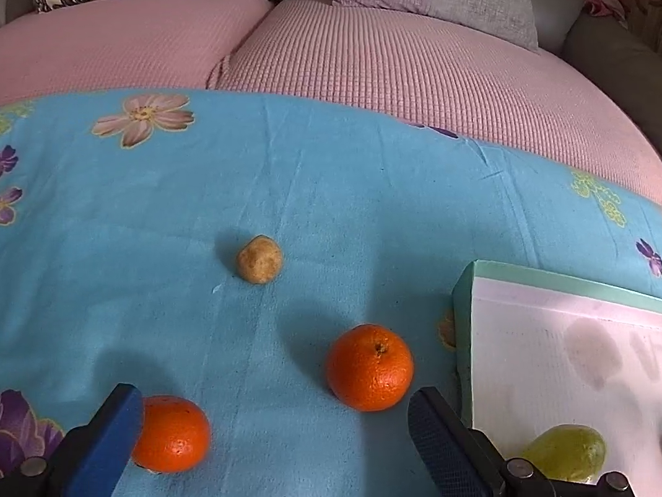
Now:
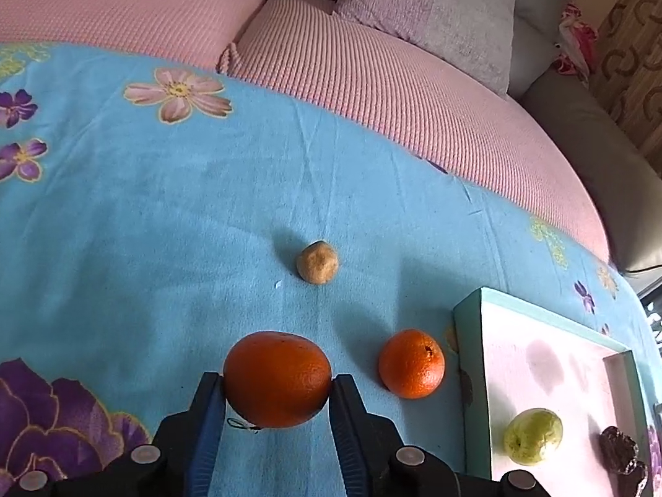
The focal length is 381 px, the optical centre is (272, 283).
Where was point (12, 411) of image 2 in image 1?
out of view
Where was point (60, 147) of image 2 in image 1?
[32, 191]
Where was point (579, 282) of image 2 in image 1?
[643, 240]
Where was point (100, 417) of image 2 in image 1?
[29, 422]
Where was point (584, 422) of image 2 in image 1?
[652, 419]
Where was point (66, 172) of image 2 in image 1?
[33, 212]
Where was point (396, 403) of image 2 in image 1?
[347, 414]
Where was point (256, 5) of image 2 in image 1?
[261, 15]
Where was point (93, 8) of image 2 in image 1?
[83, 55]
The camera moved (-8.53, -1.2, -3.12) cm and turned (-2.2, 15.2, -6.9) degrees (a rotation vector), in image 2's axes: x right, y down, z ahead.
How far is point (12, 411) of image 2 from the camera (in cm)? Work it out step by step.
In image 1: out of view, so can't triangulate
Depth ≈ 13.1 cm
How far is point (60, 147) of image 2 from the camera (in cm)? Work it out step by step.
In image 1: (32, 191)
Lens distortion: too large to triangulate
Depth ≈ 21.1 cm
